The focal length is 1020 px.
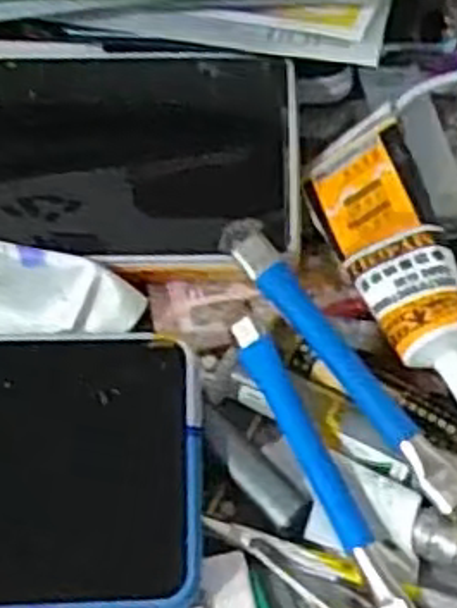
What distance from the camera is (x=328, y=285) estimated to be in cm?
40.4

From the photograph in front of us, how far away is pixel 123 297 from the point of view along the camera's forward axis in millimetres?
393

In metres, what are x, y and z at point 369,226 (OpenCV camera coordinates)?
(0.055, -0.030, 0.391)

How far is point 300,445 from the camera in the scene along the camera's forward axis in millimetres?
352

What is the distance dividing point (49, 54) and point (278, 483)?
0.703ft

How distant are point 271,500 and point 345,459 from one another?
0.03 m

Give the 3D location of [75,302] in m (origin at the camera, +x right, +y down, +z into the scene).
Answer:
(-0.059, 0.000, 0.395)

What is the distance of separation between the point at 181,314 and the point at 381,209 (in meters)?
0.09

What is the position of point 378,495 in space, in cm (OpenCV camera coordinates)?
(5.2, 6.7, 34.9)

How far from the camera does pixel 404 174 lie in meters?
0.39

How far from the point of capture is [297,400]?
36.0cm

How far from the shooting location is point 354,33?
16.19 inches

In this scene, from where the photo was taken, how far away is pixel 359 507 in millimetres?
346

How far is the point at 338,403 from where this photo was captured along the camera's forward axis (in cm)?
36.5

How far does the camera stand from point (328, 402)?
364 mm
